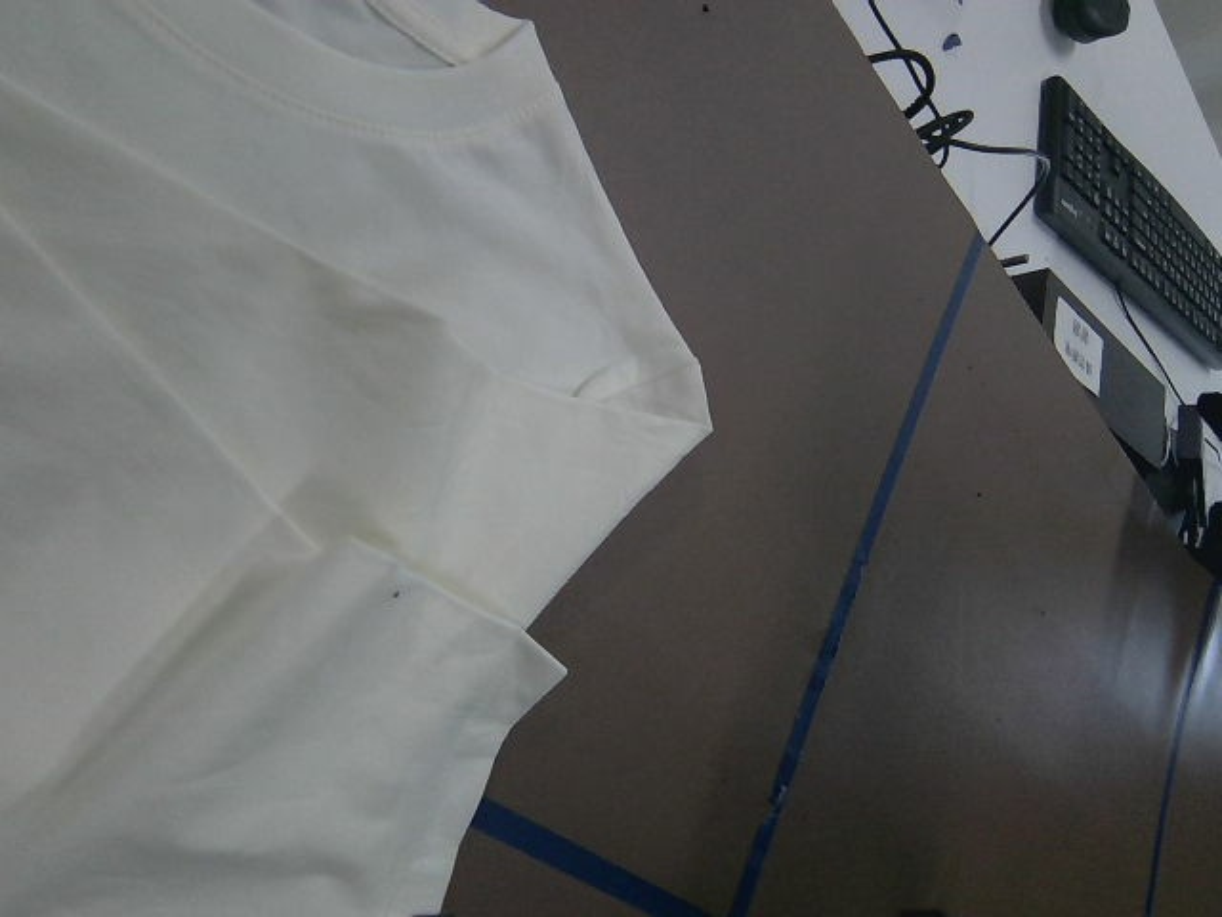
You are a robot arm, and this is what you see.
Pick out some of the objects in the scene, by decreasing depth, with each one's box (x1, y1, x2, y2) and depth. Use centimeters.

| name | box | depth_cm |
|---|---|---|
| black keyboard | [1035, 76, 1222, 367] | 82.3 |
| white t-shirt | [0, 0, 708, 917] | 26.6 |

